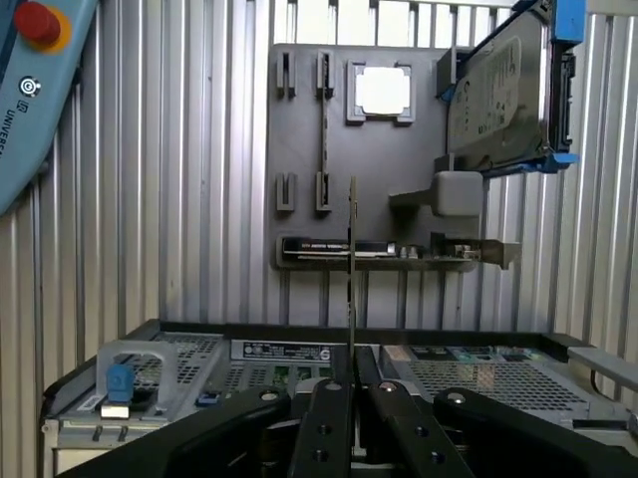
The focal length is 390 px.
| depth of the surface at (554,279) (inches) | 15.9 |
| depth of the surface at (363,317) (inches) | 15.6 |
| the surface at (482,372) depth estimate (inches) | 12.6 |
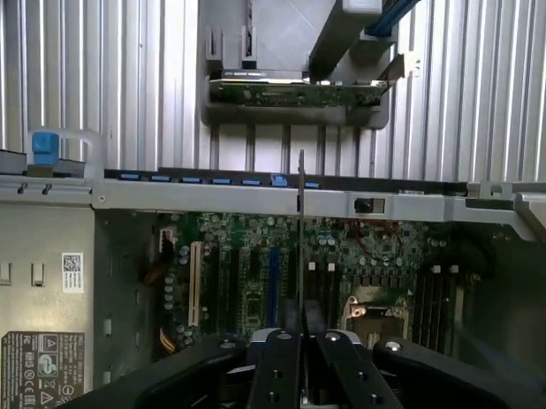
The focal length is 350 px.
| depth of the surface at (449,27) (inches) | 15.7 |
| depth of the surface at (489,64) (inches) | 15.9 |
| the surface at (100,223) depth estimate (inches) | 8.7 |
